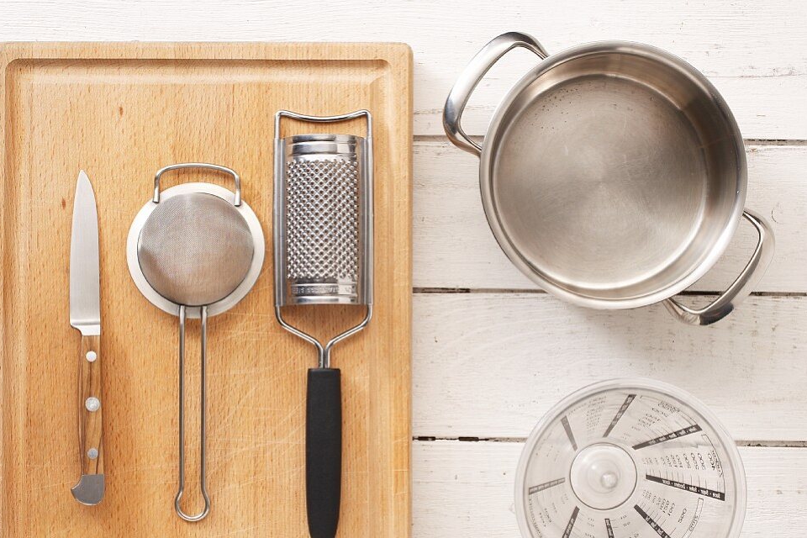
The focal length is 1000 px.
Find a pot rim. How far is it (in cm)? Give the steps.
Location: (496, 139)
Edges: (598, 40), (629, 307)
Span in the image = √((629 - 598)² + (307 - 40)²) = 269 px
True span ≈ 16.5 cm
Distance from the camera = focal length × true span / span in the image = 1000 × 16.5 / 269 = 61.3 cm
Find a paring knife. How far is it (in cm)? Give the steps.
Location: (89, 338)
Edges: (83, 171), (92, 504)
Span in the image = √((92 - 83)² + (504 - 171)²) = 333 px
True span ≈ 21.5 cm
Distance from the camera = focal length × true span / span in the image = 1000 × 21.5 / 333 = 64.6 cm
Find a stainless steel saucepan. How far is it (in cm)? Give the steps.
Location: (614, 174)
Edges: (472, 63), (752, 287)
Span in the image = √((752 - 472)² + (287 - 63)²) = 359 px
True span ≈ 23.0 cm
Distance from the camera = focal length × true span / span in the image = 1000 × 23.0 / 359 = 64.1 cm
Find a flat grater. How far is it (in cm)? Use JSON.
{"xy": [322, 277], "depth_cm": 61.8}
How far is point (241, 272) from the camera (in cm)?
64.2
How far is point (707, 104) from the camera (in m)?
0.63
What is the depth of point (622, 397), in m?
0.62
